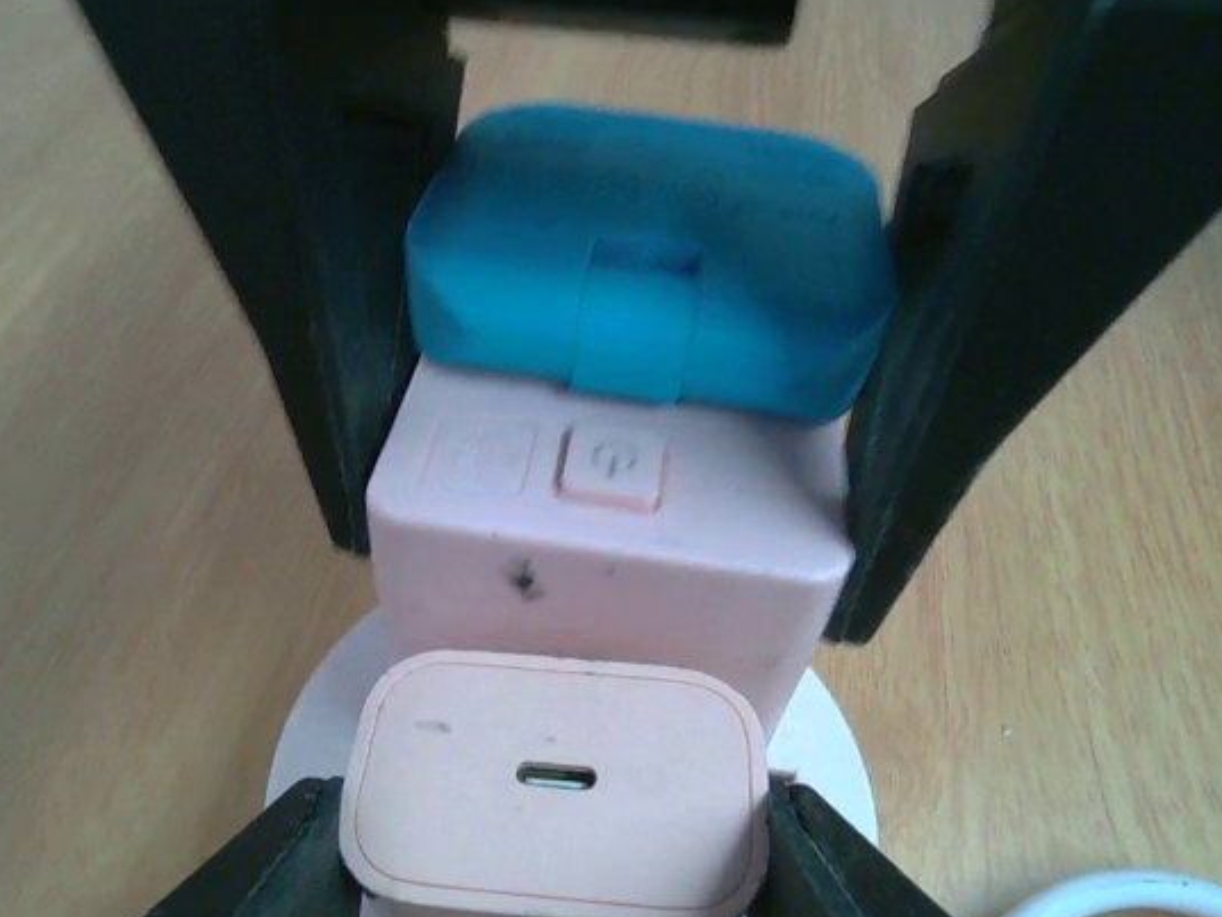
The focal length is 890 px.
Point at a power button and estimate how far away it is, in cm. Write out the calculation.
Position in the image: (611, 463)
Edges: (564, 457), (661, 475)
Apparent span = sqrt((661 - 564)^2 + (475 - 457)^2) = 99 px
True span: about 1.2 cm
Depth = focal length * true span / apparent span = 890 * 1.2 / 99 = 10.8 cm
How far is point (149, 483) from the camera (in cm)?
21.7
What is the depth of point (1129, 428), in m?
0.25
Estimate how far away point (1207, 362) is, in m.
0.27
